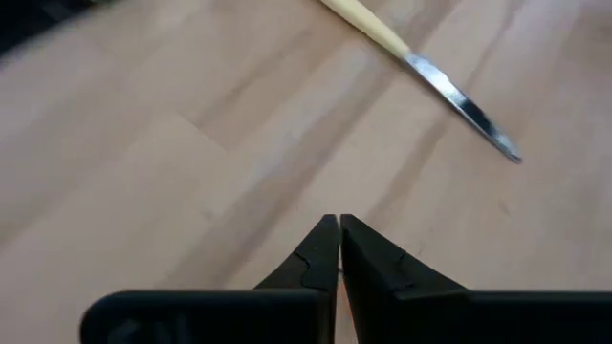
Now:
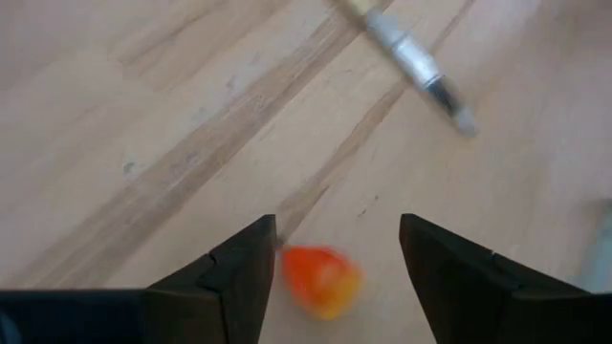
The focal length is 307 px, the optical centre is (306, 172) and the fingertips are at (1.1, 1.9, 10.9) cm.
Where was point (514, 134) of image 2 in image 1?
[564, 157]
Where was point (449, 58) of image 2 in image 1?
[488, 89]
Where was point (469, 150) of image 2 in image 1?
[518, 178]
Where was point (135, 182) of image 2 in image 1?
[215, 226]
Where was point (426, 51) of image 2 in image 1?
[465, 84]
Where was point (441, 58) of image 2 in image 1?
[478, 92]
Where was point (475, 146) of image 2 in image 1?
[525, 173]
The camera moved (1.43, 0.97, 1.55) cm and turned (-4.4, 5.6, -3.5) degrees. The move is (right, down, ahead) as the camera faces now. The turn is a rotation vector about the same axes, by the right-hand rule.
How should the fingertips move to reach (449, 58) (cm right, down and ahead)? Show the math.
In image 1: (488, 89)
Lens distortion: small
Corrected for the turn = (488, 89) rotated by (4.4, -5.6, 3.5) degrees = (458, 78)
Shift in y = 78 - 58 = 20 px
Pixels from centre = 78 - 172 = -94 px
Depth = (focal length · move down - pixels from centre · move ahead) / shift = (307 · 0.97 - (-94) · 1.55) / 20 = (297.79 - (-145.7)) / 20 = 443.49 / 20 = 22.2 cm
Right of the camera = (x - centre x) · depth / focal length = (449 - 306) · 22.2 / 307 = 10.3 cm
Down from the camera = (y - centre y) · depth / focal length = (58 - 172) · 22.2 / 307 = -8.2 cm
From the fingertips = (right, down, depth) - fingertips = (10.3, -8.2, 22.2) - (1.1, 1.9, 10.9) = (9.2, -10.1, 11.3) cm
Would the fingertips close on that exact spot? no
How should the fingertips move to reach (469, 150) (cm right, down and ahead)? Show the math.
In image 1: (518, 178)
Lens distortion: small
Corrected for the turn = (518, 178) rotated by (4.4, -5.6, 3.5) degrees = (476, 166)
Shift in y = 166 - 150 = 16 px
Pixels from centre = 166 - 172 = -6 px
Depth = (focal length · move down - pixels from centre · move ahead) / shift = (307 · 0.97 - (-6) · 1.55) / 16 = (297.79 - (-9.3)) / 16 = 307.09 / 16 = 19.2 cm
Right of the camera = (x - centre x) · depth / focal length = (469 - 306) · 19.2 / 307 = 10.2 cm
Down from the camera = (y - centre y) · depth / focal length = (150 - 172) · 19.2 / 307 = -1.4 cm
From the fingertips = (right, down, depth) - fingertips = (10.2, -1.4, 19.2) - (1.1, 1.9, 10.9) = (9.1, -3.3, 8.3) cm
Would the fingertips close on that exact spot? no
